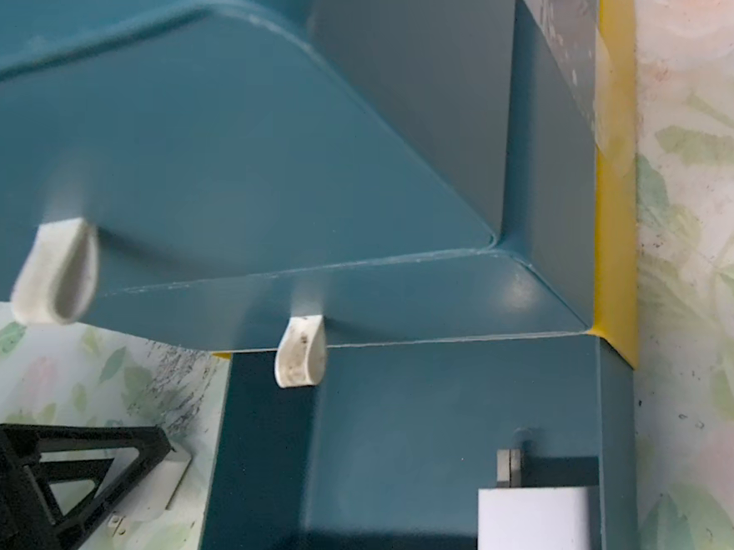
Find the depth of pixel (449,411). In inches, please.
Somewhere near 11.5 in.
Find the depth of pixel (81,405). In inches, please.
Somewhere near 18.8 in.
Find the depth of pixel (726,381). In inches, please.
Somewhere near 8.4 in.
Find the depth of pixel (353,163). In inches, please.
Somewhere near 4.0 in.
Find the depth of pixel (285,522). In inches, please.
Somewhere near 12.5 in.
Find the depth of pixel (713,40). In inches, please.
Somewhere near 10.3 in.
